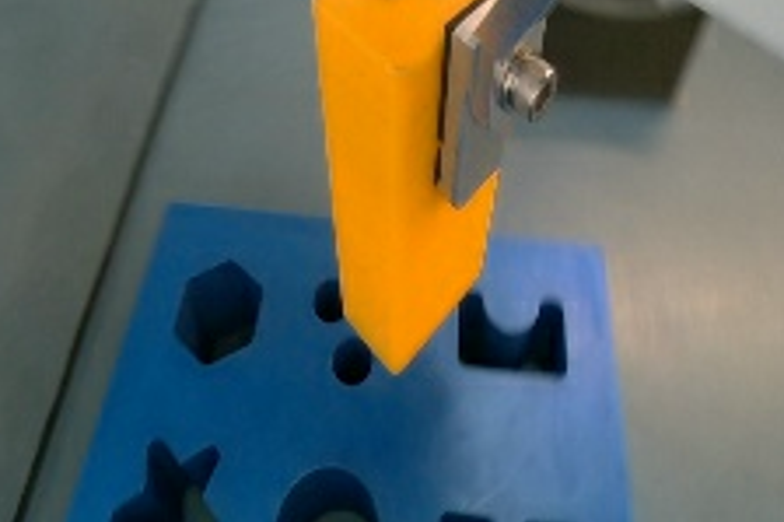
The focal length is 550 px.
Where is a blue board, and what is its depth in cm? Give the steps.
Position in the image: (488, 478)
Edge pixels: (92, 450), (621, 450)
Size in pixels = 621 - 92 = 529 px
Real size ≈ 22.9 cm
Distance from the camera = focal length · real size / size in pixels = 550 · 22.9 / 529 = 23.8 cm
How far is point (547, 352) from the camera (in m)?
0.291
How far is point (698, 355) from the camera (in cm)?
31.1
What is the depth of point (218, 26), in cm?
43.4
